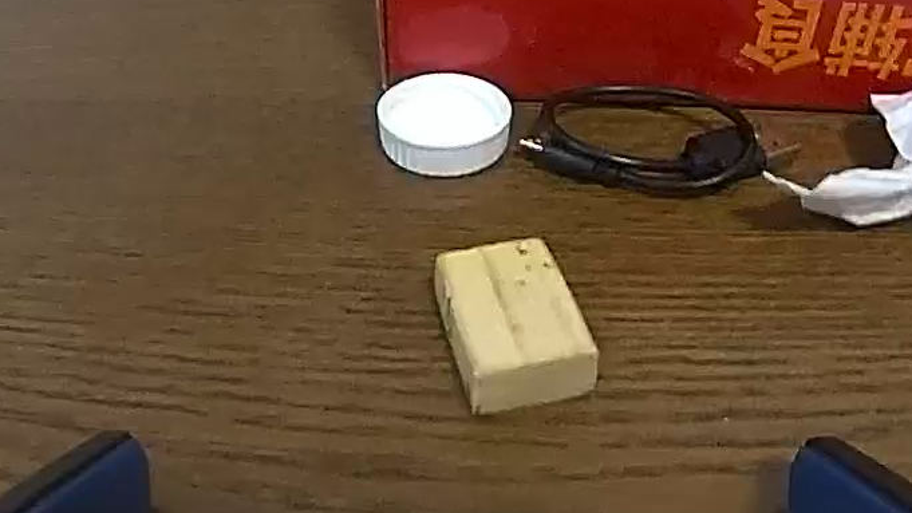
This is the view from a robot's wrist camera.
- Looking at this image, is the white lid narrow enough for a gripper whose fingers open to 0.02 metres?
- nope
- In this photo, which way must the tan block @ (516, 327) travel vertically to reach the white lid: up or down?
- up
